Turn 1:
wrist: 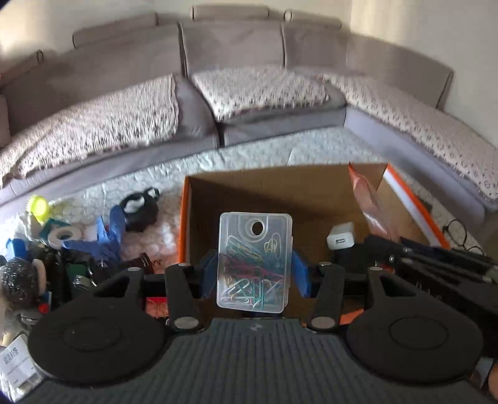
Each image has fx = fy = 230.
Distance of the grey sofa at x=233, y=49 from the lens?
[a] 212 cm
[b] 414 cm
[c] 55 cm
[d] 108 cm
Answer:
[d]
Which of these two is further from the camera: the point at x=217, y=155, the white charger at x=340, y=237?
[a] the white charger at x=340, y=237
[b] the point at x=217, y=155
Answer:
[b]
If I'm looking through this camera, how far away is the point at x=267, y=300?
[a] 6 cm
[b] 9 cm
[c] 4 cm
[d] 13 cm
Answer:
[d]
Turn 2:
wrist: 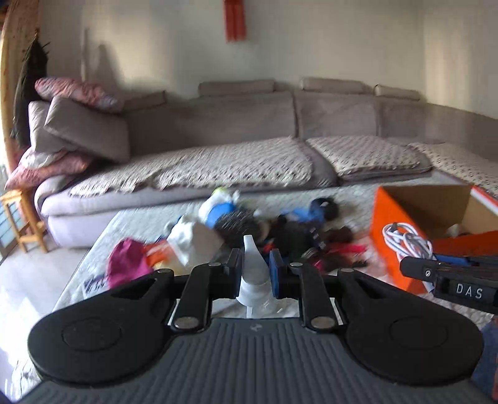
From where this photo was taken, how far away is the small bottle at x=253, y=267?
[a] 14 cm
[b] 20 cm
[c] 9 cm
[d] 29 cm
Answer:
[a]
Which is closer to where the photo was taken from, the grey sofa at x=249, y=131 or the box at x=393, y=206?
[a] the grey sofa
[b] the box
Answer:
[b]
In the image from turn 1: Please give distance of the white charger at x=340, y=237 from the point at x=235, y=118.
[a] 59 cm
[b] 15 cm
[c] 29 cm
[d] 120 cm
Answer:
[a]
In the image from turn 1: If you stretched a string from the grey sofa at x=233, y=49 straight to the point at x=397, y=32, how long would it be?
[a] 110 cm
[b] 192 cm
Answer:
[a]
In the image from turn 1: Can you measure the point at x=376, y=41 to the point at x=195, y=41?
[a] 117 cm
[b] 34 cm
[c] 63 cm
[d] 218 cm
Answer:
[a]
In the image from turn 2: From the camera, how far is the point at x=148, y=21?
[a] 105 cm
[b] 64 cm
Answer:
[a]
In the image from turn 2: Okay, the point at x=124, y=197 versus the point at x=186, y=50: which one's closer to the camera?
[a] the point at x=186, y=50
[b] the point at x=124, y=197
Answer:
[b]
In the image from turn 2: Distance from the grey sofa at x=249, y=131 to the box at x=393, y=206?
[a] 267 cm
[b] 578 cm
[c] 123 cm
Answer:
[c]
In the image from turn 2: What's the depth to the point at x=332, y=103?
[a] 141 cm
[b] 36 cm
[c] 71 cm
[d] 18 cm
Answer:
[a]
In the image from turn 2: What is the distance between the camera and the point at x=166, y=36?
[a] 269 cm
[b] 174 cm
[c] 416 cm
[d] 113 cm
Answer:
[d]
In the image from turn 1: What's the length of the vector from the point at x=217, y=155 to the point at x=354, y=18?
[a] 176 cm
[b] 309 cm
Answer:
[a]
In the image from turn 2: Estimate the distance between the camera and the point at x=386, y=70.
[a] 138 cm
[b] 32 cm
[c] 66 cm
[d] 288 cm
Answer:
[a]
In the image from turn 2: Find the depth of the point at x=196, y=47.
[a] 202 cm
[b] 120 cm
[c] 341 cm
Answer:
[b]
